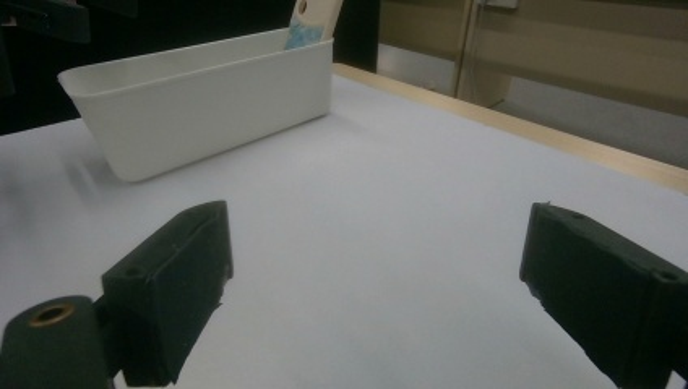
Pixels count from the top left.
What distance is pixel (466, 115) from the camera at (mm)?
About 504 mm.
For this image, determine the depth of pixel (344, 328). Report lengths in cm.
About 21.9 cm.
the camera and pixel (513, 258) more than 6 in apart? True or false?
True.
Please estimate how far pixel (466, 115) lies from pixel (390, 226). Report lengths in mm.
About 287 mm.
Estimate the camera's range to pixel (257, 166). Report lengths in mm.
About 371 mm.
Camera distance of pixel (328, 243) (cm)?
About 27.8 cm.
